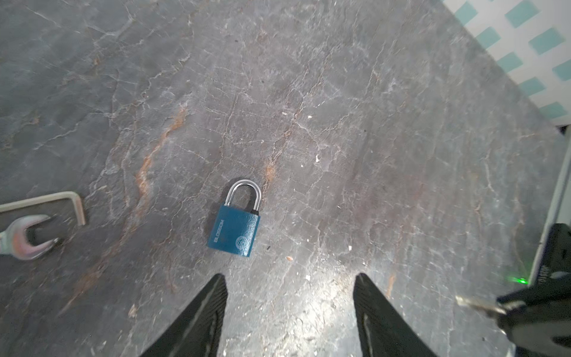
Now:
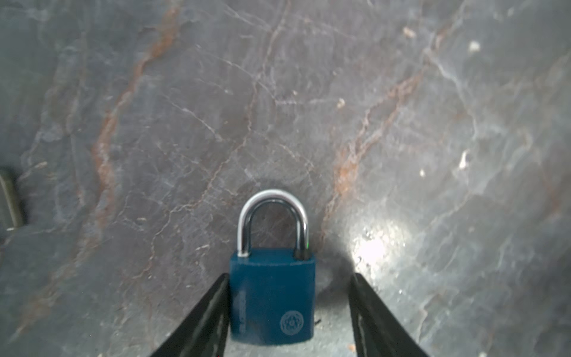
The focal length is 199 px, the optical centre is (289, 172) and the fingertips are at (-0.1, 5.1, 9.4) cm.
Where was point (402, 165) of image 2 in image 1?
[293, 164]
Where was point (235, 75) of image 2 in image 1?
[213, 134]
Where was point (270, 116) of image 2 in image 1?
[231, 149]
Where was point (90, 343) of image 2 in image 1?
[126, 297]
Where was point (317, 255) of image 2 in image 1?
[262, 211]
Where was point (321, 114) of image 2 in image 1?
[254, 146]
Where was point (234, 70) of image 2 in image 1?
[212, 132]
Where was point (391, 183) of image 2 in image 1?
[290, 172]
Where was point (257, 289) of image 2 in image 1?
[229, 220]
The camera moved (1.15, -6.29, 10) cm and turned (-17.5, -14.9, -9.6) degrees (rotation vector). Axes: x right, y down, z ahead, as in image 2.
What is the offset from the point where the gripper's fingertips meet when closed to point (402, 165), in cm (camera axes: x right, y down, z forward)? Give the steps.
In image 1: (293, 164)
Lens distortion: small
Corrected for the turn = (293, 164) rotated by (17.5, 14.9, 9.6) degrees = (355, 104)
Disparity in y = 104 - 165 = -61 px
Pixels from centre = 104 - 172 = -68 px
Depth = (focal length * move down - pixels from centre * move ahead) / disparity = (199 * (-6.29) - (-68) * 10) / (-61) = (-1251.71 - (-680)) / (-61) = -571.71 / (-61) = 9.4 cm
Right of the camera = (x - centre x) * depth / focal length = (402 - 289) * 9.4 / 199 = 5.3 cm
Down from the camera = (y - centre y) * depth / focal length = (165 - 172) * 9.4 / 199 = -0.3 cm
Offset = (right, down, depth) - fingertips = (5.3, -0.3, 9.4) - (-0.1, 5.1, 9.4) = (5.4, -5.4, 0.0) cm
If I closed now, would that point be between the fingertips? no
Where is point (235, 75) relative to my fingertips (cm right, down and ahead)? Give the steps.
In image 1: (213, 134)
Lens distortion: small
Corrected for the turn = (213, 134) rotated by (17.5, 14.9, 9.6) degrees = (276, 60)
Disparity in x = 276 - 235 = 41 px
Pixels from centre = 276 - 289 = -13 px
Depth = (focal length * move right - pixels from centre * move ahead) / disparity = (199 * 1.15 - (-13) * 10) / 41 = (228.85 - (-130)) / 41 = 358.85 / 41 = 8.8 cm
Right of the camera: about -2.3 cm
Down from the camera: about -4.0 cm
Offset = (right, down, depth) - fingertips = (-2.3, -4.0, 8.8) - (-0.1, 5.1, 9.4) = (-2.2, -9.1, -0.6) cm
If I closed now, would that point be between the fingertips? no
